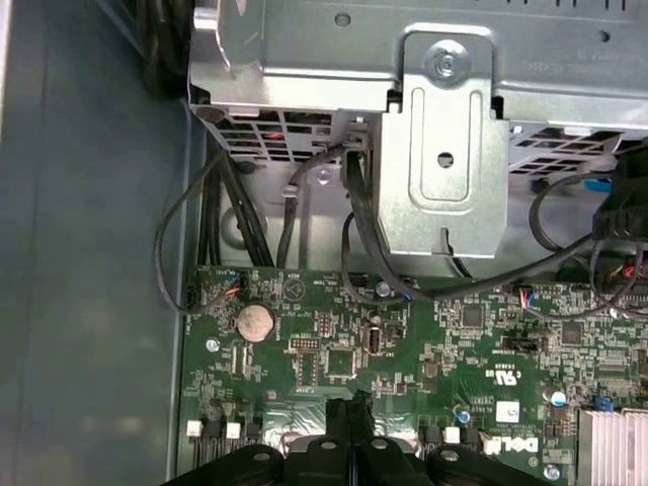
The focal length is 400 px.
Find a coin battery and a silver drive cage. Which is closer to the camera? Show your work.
Coin battery: at (255, 322), depth ≈ 22.1 cm
Silver drive cage: at (446, 132), depth ≈ 14.9 cm
Comparison: 14.9 < 22.1
Closer: silver drive cage
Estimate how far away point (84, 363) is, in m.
0.133
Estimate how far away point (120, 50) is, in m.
0.148
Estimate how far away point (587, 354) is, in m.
0.229
